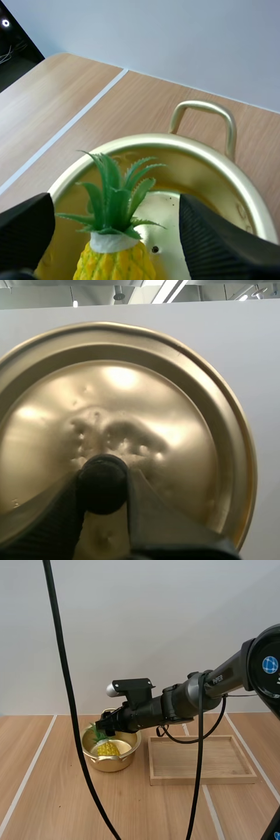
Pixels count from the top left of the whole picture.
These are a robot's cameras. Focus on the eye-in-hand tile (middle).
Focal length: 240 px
point (274, 296) z-depth	332 centimeters
straight-line distance point (239, 387) to point (192, 331)	14 centimeters
camera range gap point (70, 289) over point (79, 310)	225 centimeters
point (86, 299) range from camera	282 centimeters
